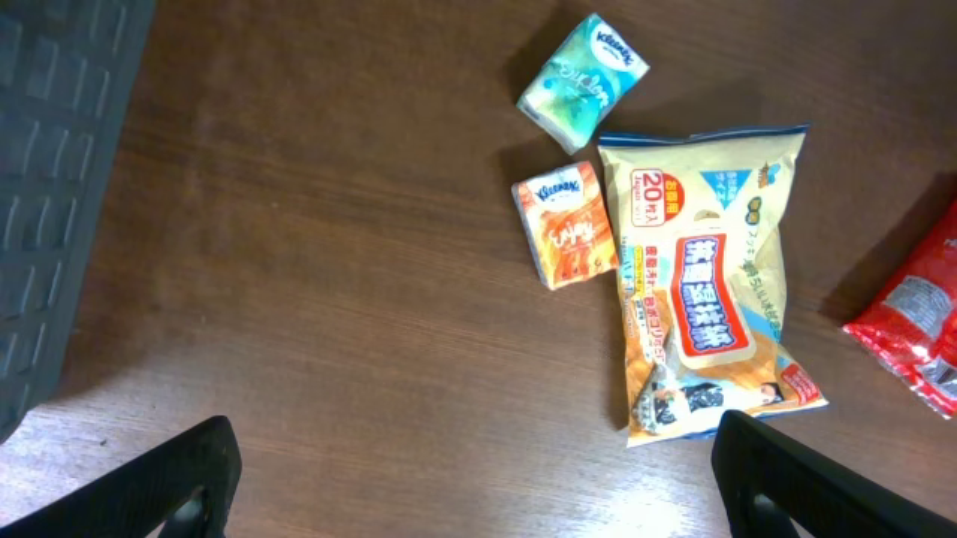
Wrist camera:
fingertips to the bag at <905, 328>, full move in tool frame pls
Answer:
31.0 centimetres to the right, then 12.0 centimetres down, then 22.6 centimetres forward
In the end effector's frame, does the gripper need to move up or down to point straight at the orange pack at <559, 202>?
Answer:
Down
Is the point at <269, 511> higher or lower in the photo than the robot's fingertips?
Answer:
Lower
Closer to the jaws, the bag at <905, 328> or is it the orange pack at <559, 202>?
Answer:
The orange pack
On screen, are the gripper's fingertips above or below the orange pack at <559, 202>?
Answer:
Below
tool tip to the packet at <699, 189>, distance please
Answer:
Approx. 28.0 centimetres
